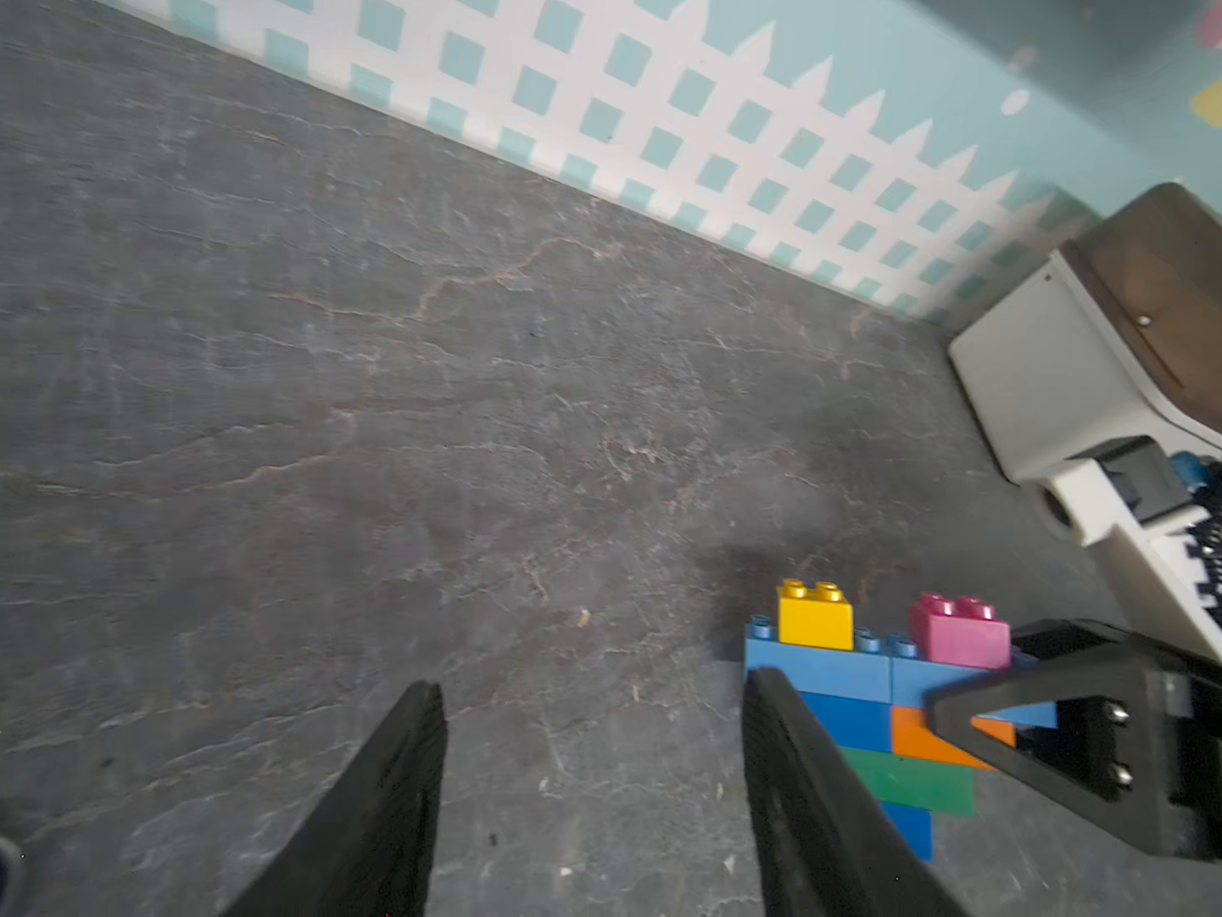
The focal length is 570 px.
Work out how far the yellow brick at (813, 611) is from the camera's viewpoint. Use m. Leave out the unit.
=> 0.262
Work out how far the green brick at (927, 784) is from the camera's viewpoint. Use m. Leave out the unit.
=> 0.249
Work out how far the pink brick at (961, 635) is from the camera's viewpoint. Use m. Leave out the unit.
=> 0.250
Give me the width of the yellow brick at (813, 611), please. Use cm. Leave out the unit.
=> 3.3
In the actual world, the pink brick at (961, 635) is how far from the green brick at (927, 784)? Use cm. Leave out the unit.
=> 6.2
